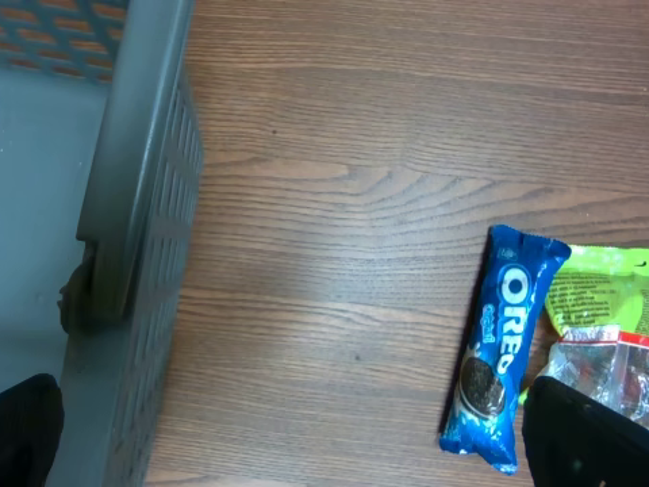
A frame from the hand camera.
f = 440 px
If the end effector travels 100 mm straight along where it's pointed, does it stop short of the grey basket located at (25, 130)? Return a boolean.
true

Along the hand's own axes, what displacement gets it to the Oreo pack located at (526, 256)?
right 200 mm / down 97 mm / forward 253 mm

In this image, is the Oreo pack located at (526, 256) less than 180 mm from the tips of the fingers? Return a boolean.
false

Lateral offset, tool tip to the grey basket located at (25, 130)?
left 231 mm

